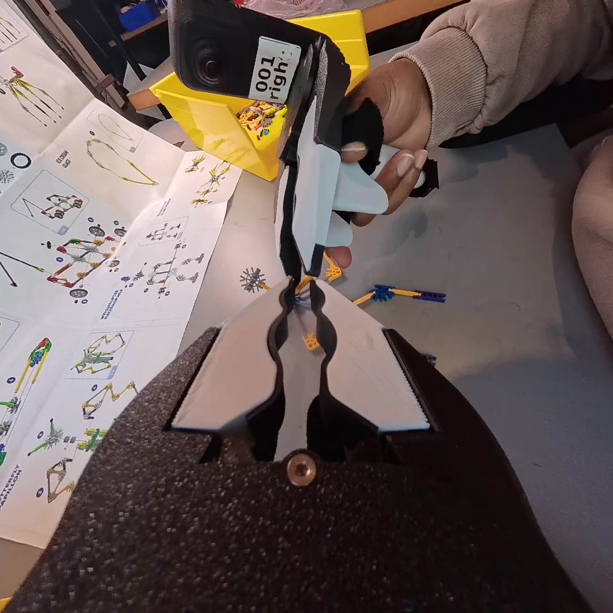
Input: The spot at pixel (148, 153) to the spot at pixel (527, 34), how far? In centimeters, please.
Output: 51.9 centimeters
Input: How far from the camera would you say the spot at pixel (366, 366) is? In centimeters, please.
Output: 8.1 centimeters
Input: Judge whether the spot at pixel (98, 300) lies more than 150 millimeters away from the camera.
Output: yep
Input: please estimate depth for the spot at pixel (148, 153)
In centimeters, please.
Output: 45.2 centimeters
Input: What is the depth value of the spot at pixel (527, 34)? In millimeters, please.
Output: 193 millimeters
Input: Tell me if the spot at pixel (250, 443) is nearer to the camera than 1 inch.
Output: nope
